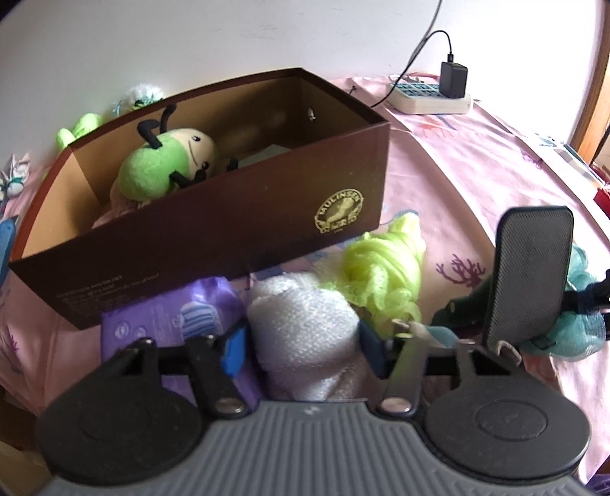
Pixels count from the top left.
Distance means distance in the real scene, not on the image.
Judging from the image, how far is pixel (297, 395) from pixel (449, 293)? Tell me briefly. Around 15.4 cm, point to point.
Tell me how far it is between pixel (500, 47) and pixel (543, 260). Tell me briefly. Approximately 83.3 cm.
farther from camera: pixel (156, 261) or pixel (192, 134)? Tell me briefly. Pixel (192, 134) is more distant.
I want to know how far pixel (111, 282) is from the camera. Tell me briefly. Maybe 16.3 cm.
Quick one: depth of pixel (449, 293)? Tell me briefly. Approximately 21.3 cm.
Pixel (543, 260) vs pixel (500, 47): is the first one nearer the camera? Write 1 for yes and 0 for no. 1
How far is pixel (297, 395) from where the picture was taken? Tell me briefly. The depth is 12.0 cm.
